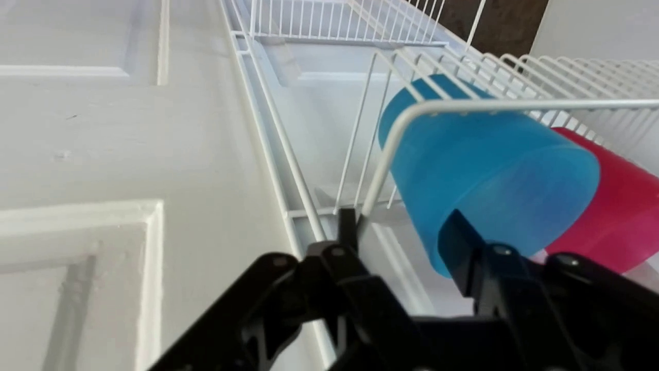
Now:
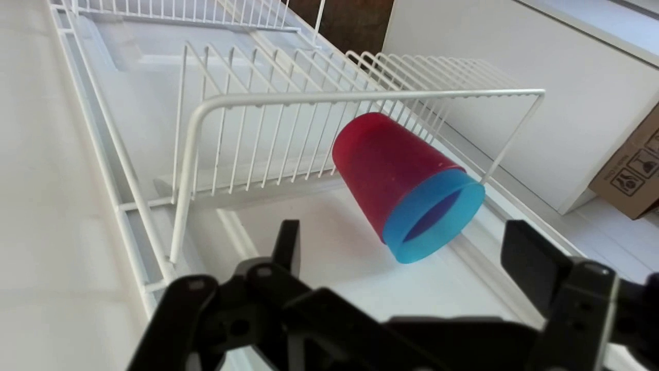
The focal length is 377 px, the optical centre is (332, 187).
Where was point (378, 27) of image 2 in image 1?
[522, 42]
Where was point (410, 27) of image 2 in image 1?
[564, 39]
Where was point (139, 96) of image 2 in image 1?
[300, 110]
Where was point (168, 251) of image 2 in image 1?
hidden
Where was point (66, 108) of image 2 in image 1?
[242, 119]
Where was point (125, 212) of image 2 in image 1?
[293, 219]
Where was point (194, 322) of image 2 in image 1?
on the gripper
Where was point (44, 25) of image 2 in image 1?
[225, 48]
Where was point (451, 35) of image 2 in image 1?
[619, 46]
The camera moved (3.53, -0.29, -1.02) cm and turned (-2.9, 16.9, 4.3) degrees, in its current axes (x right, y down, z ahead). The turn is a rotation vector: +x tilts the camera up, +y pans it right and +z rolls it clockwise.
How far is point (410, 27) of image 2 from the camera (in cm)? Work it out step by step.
Match in image 1: (564, 39)
Lens distortion: small
Without the rotation = (564, 39) rotated by (2.9, -16.9, -4.3) degrees = (423, 24)
Shift in x = 423 - 410 = 13 px
Pixels from centre = 423 - 332 = 91 px
Depth = (focal length * move right - pixels from centre * move ahead) / shift = (377 * 3.53 - 91 * (-1.02)) / 13 = (1330.81 - (-92.82)) / 13 = 1423.63 / 13 = 109.5 cm
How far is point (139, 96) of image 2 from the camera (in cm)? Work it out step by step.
Match in image 1: (300, 110)
Lens distortion: small
Without the rotation = (300, 110) rotated by (2.9, -16.9, -4.3) degrees = (173, 90)
Shift in x = 173 - 139 = 34 px
Pixels from centre = 173 - 332 = -159 px
Depth = (focal length * move right - pixels from centre * move ahead) / shift = (377 * 3.53 - (-159) * (-1.02)) / 34 = (1330.81 - 162.18) / 34 = 1168.63 / 34 = 34.4 cm
